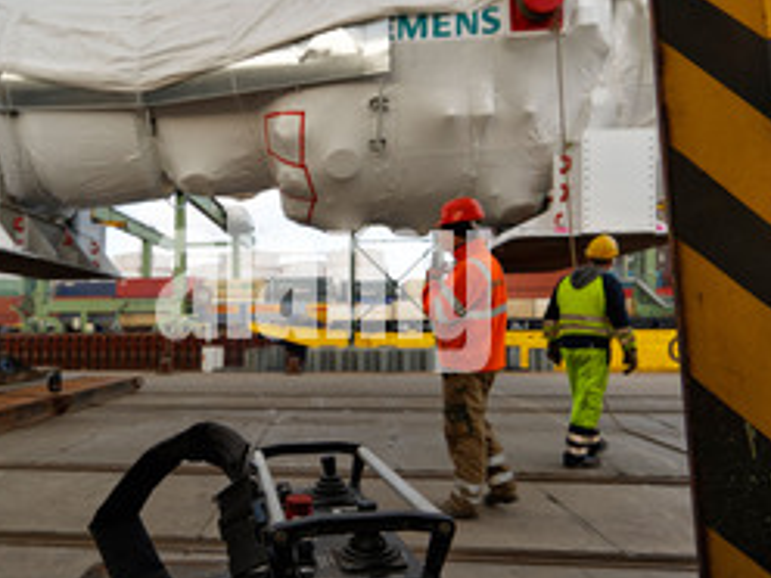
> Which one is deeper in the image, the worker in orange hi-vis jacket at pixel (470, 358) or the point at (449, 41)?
The point at (449, 41).
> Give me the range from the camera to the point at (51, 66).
About 699.7 centimetres.
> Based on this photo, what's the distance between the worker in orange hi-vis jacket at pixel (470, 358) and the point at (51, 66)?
About 498.3 centimetres.
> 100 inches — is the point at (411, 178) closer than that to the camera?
No.
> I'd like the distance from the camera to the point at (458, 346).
About 474.8 centimetres.
